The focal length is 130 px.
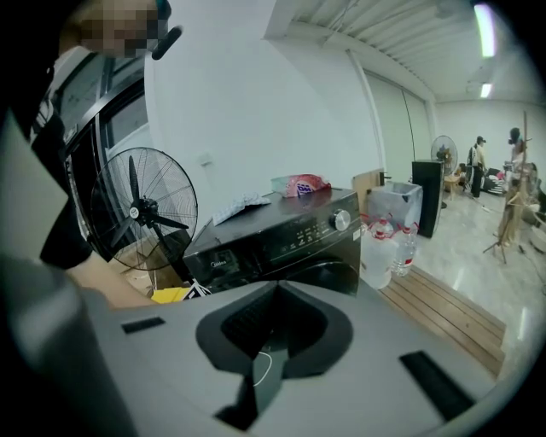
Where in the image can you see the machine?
(275, 289)

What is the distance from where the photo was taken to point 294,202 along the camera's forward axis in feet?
1.58

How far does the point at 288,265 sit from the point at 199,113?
4.078 feet

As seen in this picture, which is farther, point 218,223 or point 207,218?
point 207,218

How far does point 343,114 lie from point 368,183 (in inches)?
33.52

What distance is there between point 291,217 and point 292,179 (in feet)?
0.78

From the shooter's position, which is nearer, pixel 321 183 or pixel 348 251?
pixel 348 251

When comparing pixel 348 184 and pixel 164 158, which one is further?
pixel 348 184

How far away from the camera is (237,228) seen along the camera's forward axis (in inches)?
16.10

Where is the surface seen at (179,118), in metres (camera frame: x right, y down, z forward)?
(-0.776, -0.802, 0.739)

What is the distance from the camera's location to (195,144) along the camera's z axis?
2.783ft

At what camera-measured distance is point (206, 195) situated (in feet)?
3.22

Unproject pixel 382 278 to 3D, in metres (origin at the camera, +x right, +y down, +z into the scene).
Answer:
(0.862, 0.494, 0.805)

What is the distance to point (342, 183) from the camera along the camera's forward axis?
1.28 metres

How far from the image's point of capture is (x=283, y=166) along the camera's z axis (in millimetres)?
1086

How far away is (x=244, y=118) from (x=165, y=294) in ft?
4.59

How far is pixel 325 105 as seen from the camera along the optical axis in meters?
1.01

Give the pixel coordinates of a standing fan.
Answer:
(141, 209)

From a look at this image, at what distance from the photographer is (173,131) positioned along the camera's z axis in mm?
759
